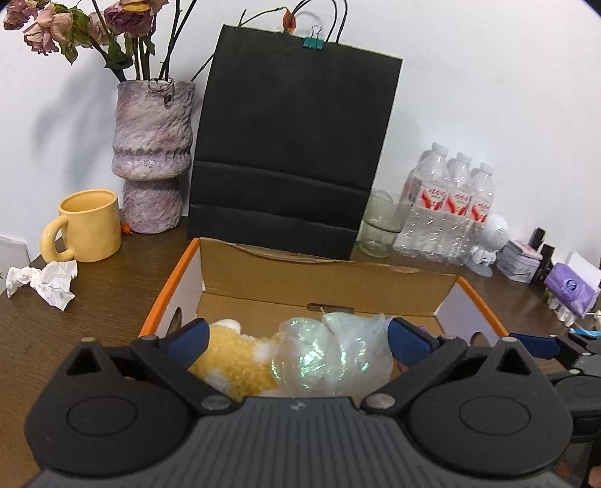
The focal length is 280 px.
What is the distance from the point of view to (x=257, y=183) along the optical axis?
0.378 m

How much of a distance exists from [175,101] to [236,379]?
0.354 metres

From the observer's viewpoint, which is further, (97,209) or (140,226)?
(140,226)

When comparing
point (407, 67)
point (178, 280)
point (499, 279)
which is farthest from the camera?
point (499, 279)

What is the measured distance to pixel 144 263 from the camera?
0.341 meters

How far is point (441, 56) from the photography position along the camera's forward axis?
1.246 ft

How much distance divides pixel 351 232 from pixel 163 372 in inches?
14.61

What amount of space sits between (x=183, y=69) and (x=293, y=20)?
0.207 meters

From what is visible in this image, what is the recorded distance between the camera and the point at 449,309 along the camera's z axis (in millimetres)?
330

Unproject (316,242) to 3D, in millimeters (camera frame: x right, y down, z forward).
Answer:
(25, -12, 421)

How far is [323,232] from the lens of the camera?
0.414 meters

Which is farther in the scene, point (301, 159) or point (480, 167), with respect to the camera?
point (480, 167)

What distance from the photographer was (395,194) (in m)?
0.520

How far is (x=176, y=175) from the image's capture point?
378 millimetres

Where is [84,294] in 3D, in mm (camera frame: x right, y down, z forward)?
(-256, 52, 259)

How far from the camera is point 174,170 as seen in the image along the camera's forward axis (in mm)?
369

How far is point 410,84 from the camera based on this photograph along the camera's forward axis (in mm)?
413

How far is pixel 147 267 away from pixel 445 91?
0.583 metres

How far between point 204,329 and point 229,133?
0.296 m

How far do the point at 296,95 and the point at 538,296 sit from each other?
0.689 m

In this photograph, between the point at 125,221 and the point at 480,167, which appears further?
the point at 480,167

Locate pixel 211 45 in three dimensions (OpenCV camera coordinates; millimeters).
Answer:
(-149, -347, 363)

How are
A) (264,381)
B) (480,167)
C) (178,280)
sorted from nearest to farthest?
(264,381)
(178,280)
(480,167)
